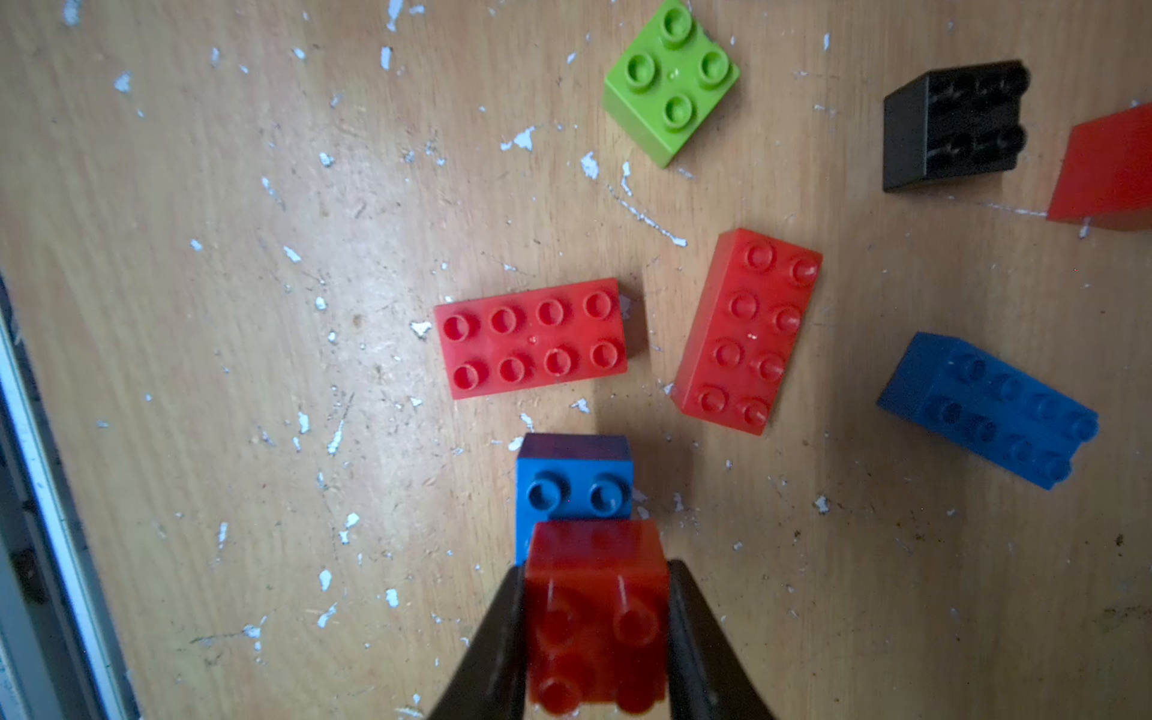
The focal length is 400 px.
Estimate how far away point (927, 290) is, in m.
0.157
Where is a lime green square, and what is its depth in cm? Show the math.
Location: (674, 73)
Opposite edges: (628, 49), (707, 115)
Size in pixels = √((707 - 628)² + (115 - 49)²) = 103 px
Actual size ≈ 3.1 cm
Depth = focal length · actual size / size in pixels = 400 · 3.1 / 103 = 12.0 cm
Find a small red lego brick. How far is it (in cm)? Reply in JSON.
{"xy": [762, 273], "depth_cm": 13.5}
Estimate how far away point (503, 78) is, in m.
0.142
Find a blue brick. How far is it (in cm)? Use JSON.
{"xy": [962, 393], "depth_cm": 14.4}
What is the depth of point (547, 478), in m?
0.100
